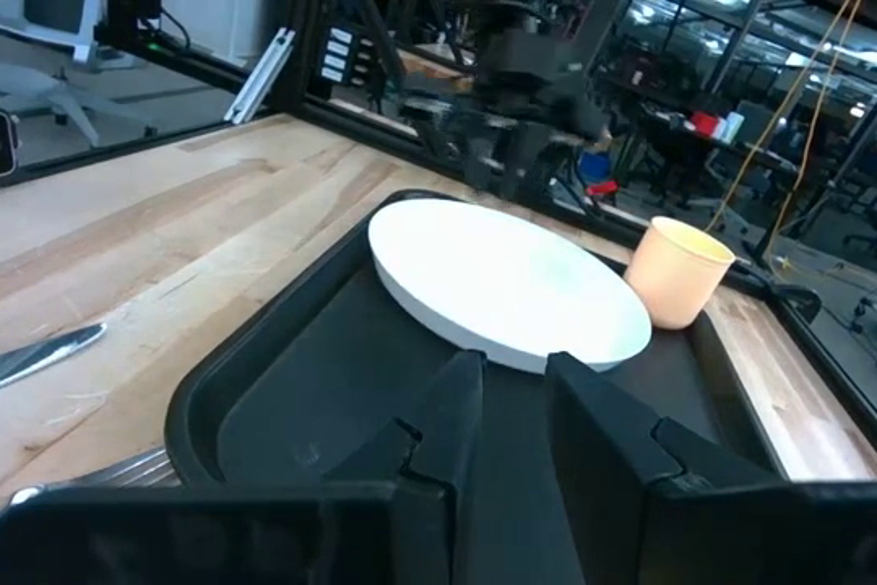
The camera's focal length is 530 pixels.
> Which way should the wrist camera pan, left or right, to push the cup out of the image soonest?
Left
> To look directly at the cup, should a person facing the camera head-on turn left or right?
Left
